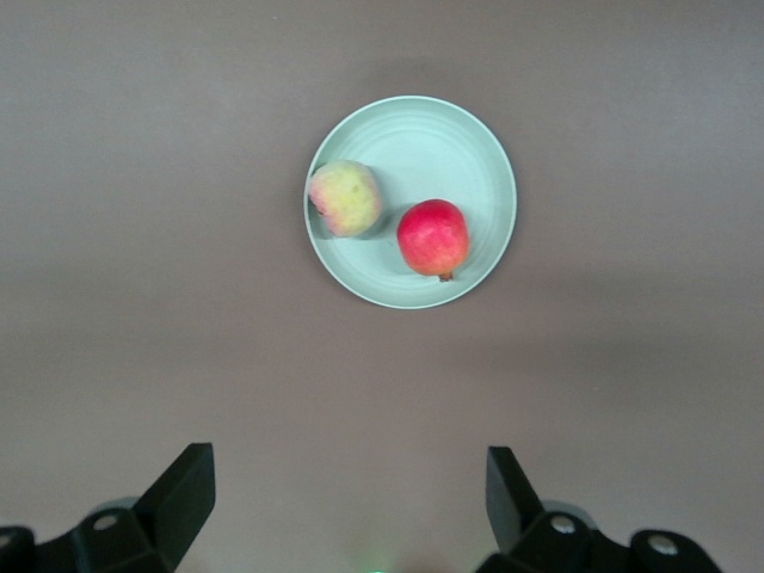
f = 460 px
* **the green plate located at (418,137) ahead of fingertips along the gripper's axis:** 35.5 centimeters
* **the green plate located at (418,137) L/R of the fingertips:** right
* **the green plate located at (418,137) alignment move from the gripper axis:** right 5.0 centimeters and up 18.2 centimeters
